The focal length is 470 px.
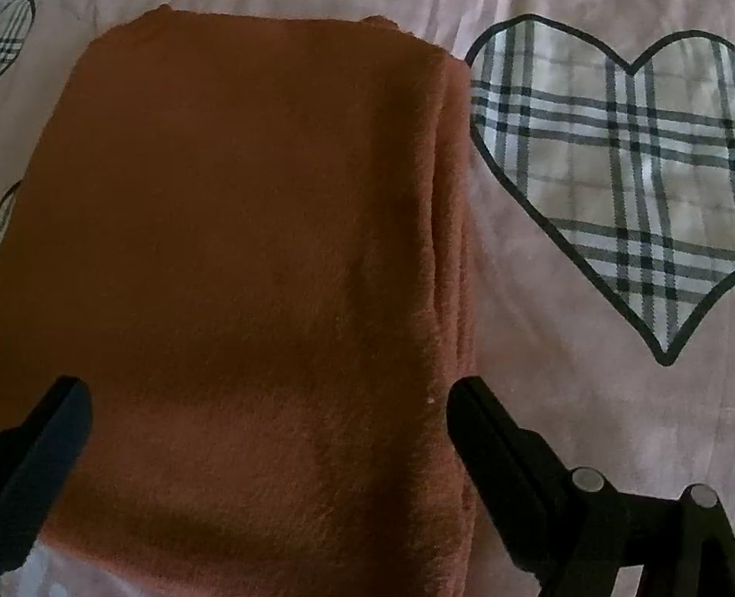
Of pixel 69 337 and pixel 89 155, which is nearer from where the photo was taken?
pixel 69 337

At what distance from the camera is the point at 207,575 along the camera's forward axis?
0.138 m

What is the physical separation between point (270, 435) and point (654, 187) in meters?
0.204

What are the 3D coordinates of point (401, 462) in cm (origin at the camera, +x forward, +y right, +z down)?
(13.9, 1.2, 5.0)

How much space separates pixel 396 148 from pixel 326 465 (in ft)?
0.398

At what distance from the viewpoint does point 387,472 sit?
139mm

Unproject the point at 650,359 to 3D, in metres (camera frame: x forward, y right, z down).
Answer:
(0.165, 0.116, 0.027)

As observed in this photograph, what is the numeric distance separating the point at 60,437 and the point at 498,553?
0.474 feet

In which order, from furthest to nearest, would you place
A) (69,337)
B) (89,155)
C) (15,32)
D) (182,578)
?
1. (15,32)
2. (89,155)
3. (69,337)
4. (182,578)

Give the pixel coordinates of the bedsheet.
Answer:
[616,472]

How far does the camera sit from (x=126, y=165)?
0.631 ft

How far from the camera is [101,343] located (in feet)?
0.545

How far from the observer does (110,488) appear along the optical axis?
149 millimetres

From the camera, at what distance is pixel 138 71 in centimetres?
21.6

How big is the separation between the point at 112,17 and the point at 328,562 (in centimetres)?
39.2

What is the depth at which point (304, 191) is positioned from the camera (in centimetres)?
18.3

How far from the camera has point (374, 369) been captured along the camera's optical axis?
0.154 metres

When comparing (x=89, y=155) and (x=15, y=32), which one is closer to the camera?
(x=89, y=155)
